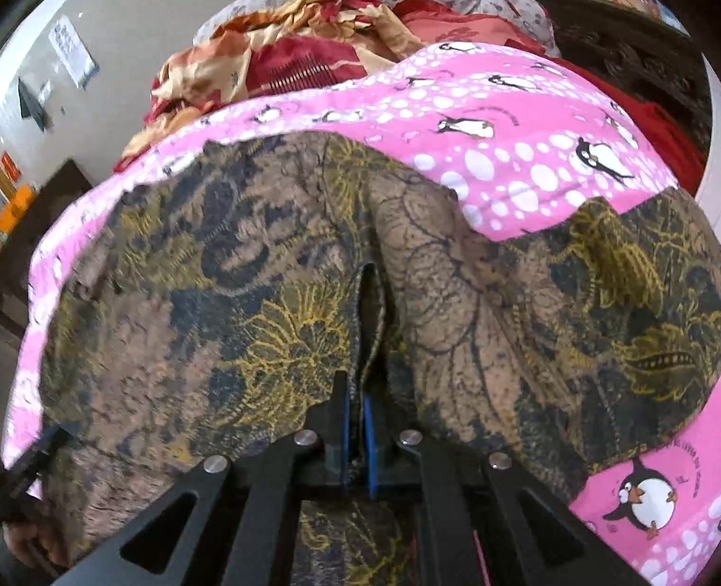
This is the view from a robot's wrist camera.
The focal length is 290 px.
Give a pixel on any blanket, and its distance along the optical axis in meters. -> (x=529, y=149), 0.158 m
